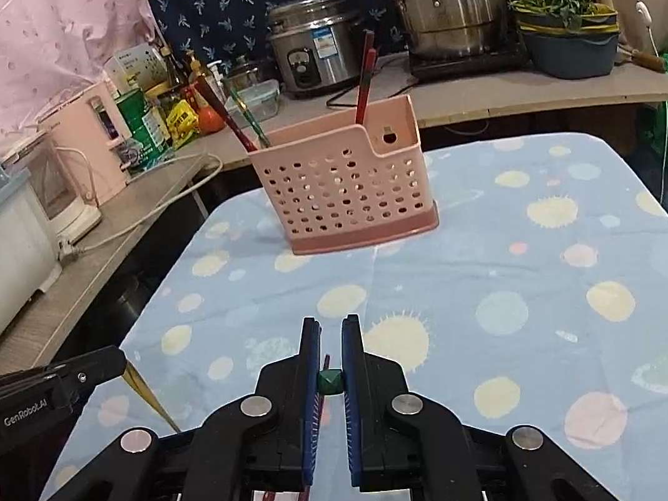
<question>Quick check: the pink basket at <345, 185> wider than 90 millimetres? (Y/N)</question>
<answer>Y.</answer>
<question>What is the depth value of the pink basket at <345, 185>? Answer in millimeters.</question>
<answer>Roughly 417 millimetres.</answer>
